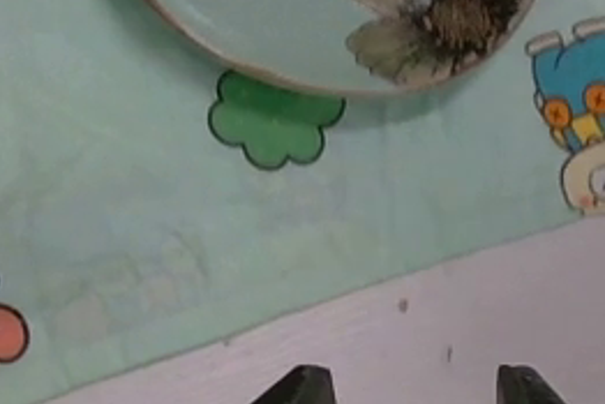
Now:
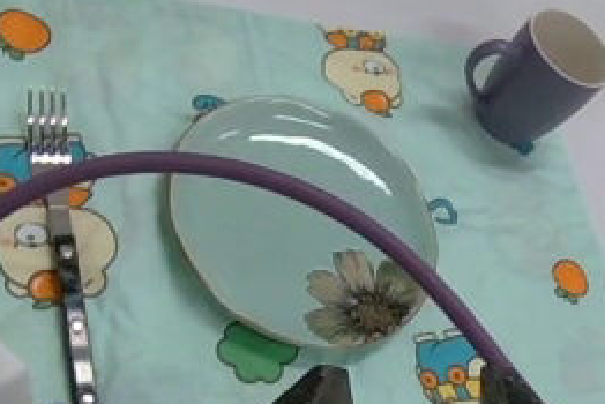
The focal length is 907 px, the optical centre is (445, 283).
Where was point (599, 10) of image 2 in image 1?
out of view
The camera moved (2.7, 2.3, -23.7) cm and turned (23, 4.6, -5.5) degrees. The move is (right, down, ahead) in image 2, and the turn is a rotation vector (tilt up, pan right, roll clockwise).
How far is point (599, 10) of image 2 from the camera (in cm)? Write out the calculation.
In image 1: out of view, so can't triangulate
Depth by eye: about 96.1 cm
